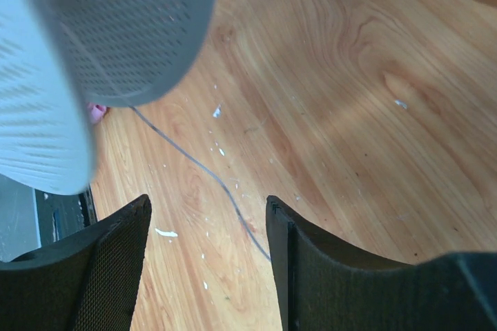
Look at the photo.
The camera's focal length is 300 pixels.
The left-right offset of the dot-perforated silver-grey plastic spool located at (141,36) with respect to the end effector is 2.7 cm left.
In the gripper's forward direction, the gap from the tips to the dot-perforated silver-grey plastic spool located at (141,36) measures 3.6 cm.
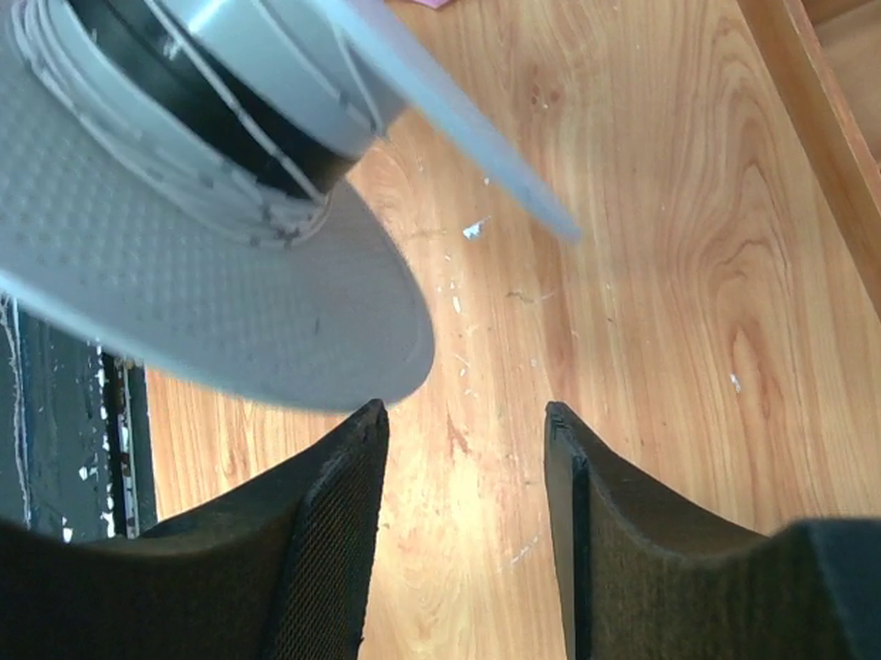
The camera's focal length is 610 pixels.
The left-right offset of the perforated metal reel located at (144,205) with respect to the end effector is 6.6 cm left.
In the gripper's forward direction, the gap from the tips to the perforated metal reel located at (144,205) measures 2.0 cm.
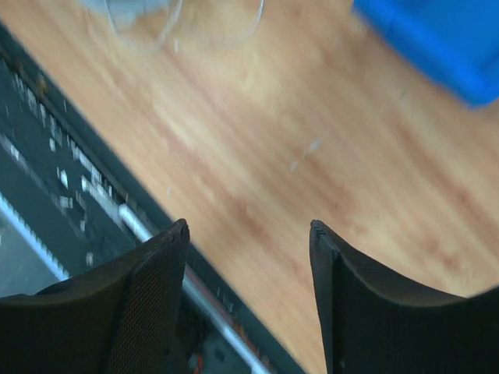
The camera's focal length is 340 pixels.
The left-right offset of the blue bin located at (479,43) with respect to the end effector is 22.2 cm right.
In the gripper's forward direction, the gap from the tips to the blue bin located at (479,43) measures 24.5 cm.
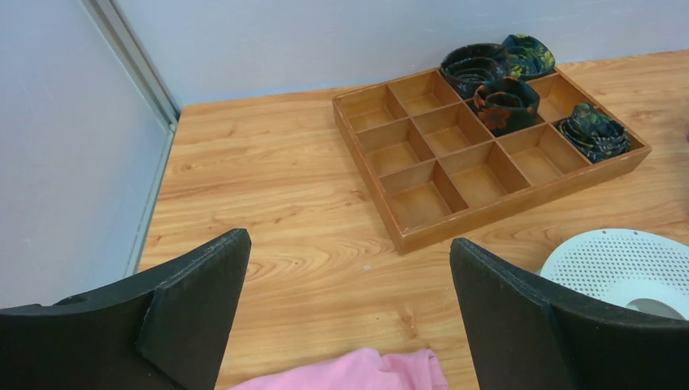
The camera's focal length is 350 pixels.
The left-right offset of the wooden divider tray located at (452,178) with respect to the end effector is 12.5 cm right.
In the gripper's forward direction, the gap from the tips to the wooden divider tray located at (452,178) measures 22.3 cm.
